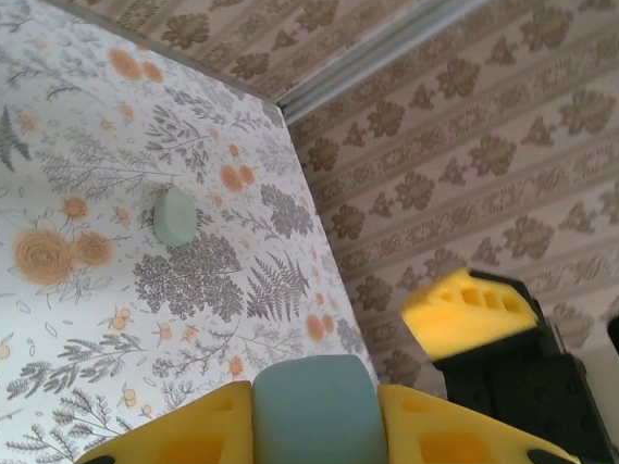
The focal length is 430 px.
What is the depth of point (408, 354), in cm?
74.2
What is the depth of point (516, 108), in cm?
64.9
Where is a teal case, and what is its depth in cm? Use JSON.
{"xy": [316, 429], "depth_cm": 7.2}
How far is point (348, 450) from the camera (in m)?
0.071
